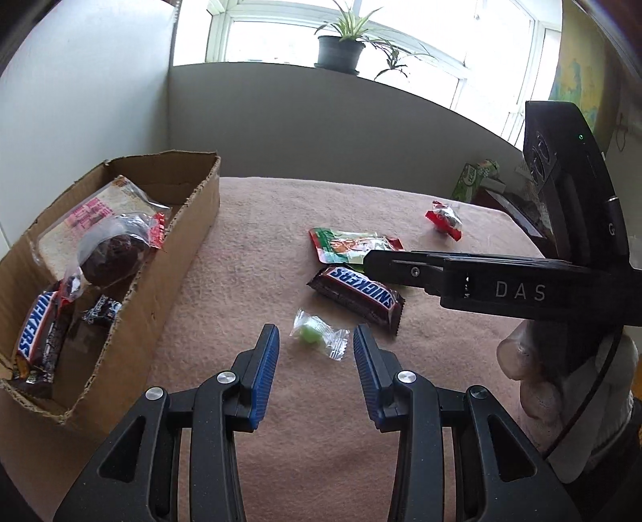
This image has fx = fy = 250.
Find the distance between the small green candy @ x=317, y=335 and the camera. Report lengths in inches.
6.2 in, roughly.
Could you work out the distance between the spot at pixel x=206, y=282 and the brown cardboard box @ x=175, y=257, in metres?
The distance is about 0.041 m.
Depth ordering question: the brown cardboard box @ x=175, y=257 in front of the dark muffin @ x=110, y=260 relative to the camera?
No
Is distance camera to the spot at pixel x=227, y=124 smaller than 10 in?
No
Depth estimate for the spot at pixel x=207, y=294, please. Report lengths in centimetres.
Roughly 17.2 cm.
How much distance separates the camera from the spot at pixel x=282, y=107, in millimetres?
Close to 602 mm.
